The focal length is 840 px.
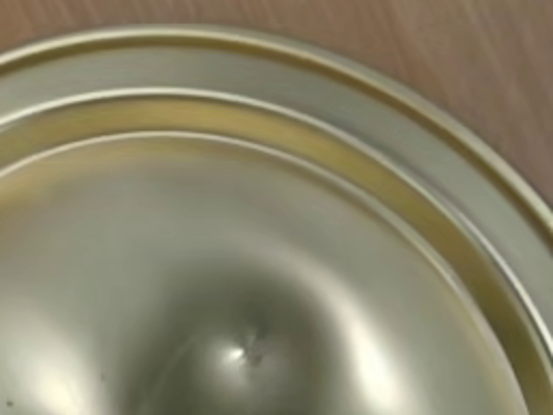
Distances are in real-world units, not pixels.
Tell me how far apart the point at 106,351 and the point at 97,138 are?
4.0 cm

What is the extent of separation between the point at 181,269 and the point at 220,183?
0.02 meters

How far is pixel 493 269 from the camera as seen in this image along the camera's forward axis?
0.15m

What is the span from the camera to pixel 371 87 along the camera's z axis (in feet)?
0.48

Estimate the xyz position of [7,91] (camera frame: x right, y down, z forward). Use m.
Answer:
(-0.050, -0.021, 0.152)

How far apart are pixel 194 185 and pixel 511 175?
0.182 ft

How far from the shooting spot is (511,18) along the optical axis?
0.22 metres

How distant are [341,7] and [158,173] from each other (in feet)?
0.29

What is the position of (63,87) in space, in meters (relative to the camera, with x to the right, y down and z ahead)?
(-0.039, -0.022, 0.152)

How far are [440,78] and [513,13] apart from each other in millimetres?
24

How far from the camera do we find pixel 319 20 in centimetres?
22.3

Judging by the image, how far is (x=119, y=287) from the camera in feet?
0.51

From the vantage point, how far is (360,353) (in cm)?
15.0

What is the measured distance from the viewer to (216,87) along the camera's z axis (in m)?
0.15

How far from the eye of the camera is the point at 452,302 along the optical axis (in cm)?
15.0

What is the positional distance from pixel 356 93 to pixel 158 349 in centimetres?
5.8

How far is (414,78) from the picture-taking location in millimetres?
220

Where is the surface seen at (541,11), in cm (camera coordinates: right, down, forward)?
(6.5, -4.9, 22.0)
